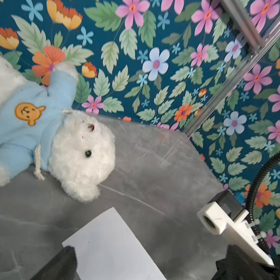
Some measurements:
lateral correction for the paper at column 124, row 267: Left.
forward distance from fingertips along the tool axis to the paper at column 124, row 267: 6.3 cm.
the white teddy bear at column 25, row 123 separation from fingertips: 25.8 cm.
